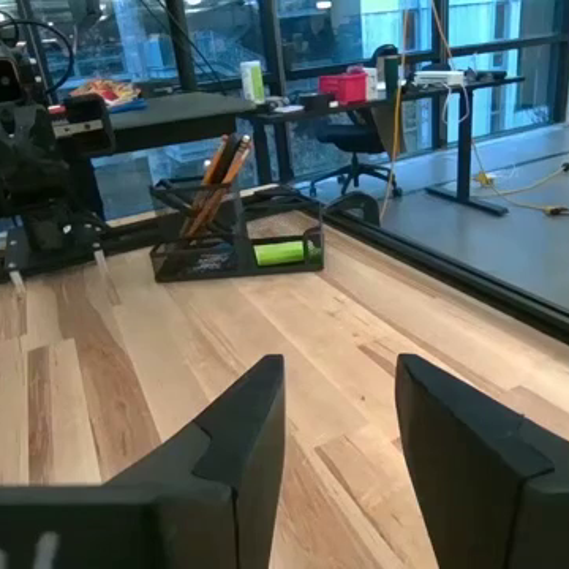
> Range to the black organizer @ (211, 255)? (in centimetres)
61.6 centimetres
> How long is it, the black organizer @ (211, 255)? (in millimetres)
226 millimetres
